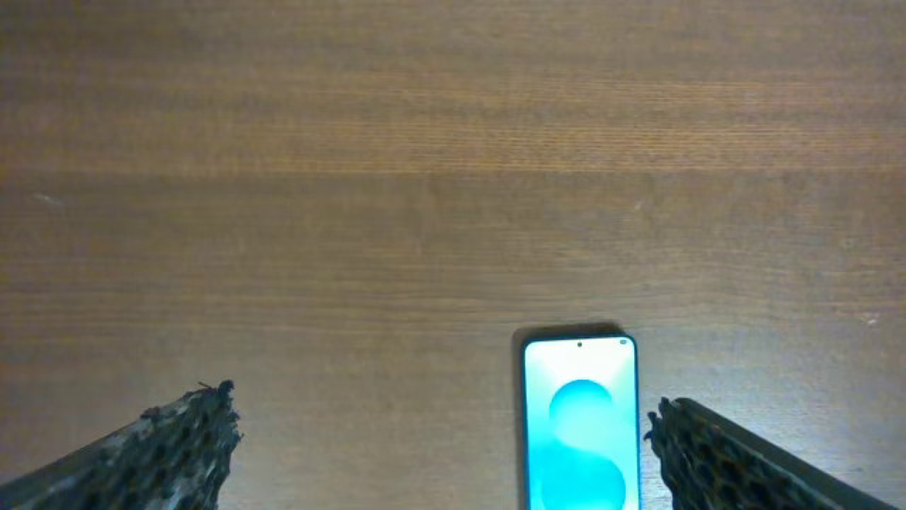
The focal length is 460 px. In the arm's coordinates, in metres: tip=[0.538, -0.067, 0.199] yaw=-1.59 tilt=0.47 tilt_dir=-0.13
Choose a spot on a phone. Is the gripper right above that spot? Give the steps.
Phone: at (581, 369)
Where the gripper would land: (434, 312)
Error right in the picture ≈ 0.095 m
Error up in the picture ≈ -0.035 m
Picture right, in the arm's axes = (cos(yaw), sin(yaw)) = (cos(-1.59), sin(-1.59)) = (-0.019, -1.000)
Picture up, in the arm's axes = (-sin(yaw), cos(yaw)) = (1.000, -0.019)
Move = error right * picture right + error up * picture up = 0.095 * (-0.019, -1.000) + (-0.035) * (1.000, -0.019) = (-0.037, -0.094) m
Target = tip + move = (0.538, -0.067) + (-0.037, -0.094) = (0.501, -0.161) m
Distance to move = sqrt((-0.037)^2 + (-0.094)^2) = 0.101 m
Lined up (within 0.02 m)? 0.101 >= 0.02, so no
